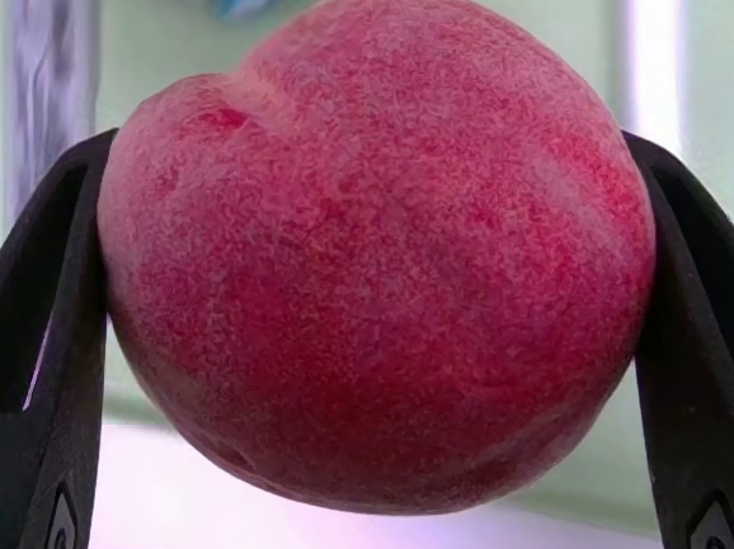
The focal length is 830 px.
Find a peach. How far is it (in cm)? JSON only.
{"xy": [377, 240], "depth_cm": 8.4}
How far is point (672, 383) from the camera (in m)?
0.09
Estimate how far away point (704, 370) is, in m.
0.09
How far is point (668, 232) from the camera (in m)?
0.10
